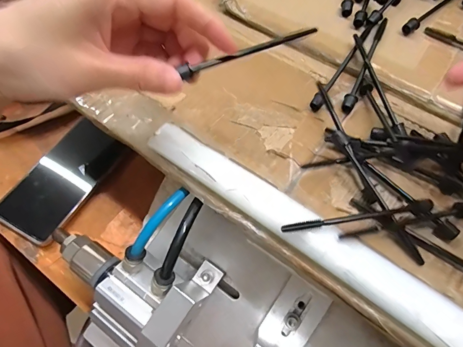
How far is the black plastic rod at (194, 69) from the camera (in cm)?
20.3
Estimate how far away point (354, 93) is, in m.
0.282
